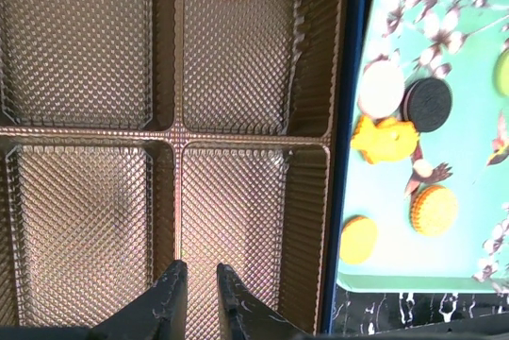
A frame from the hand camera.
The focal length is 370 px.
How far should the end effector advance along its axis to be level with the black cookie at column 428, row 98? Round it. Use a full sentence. To be level with the black cookie at column 428, row 98, the gripper must still advance 20 cm.
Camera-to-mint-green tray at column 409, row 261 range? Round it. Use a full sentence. In camera coordinates, the mint-green tray has a depth of 36 cm.
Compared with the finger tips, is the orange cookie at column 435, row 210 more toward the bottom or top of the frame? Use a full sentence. The orange cookie at column 435, row 210 is nearer the top of the frame than the finger tips.
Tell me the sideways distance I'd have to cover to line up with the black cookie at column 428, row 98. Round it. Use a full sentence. The left-right offset of the black cookie at column 428, row 98 with respect to the end effector is 19 cm to the right.
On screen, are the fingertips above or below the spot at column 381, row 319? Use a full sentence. In the image, the fingertips are above the spot at column 381, row 319.
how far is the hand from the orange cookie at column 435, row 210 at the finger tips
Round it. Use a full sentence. From the fingertips, the distance to the orange cookie at column 435, row 210 comes to 29 cm.
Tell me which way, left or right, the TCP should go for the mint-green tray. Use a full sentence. With respect to the fingers, the mint-green tray is located on the right.
